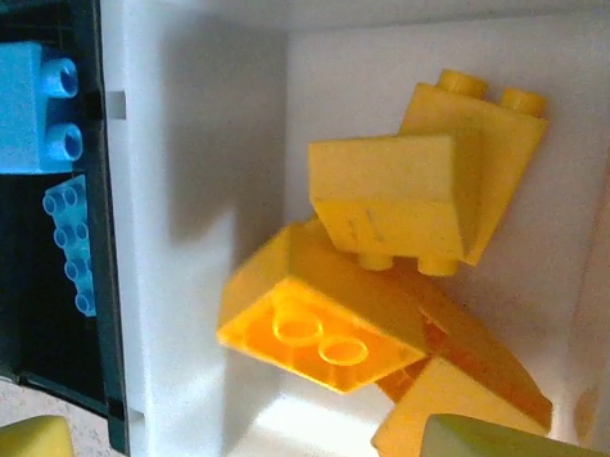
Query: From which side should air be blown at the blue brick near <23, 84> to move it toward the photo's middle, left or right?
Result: Left
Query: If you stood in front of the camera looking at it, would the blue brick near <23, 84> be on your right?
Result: Yes
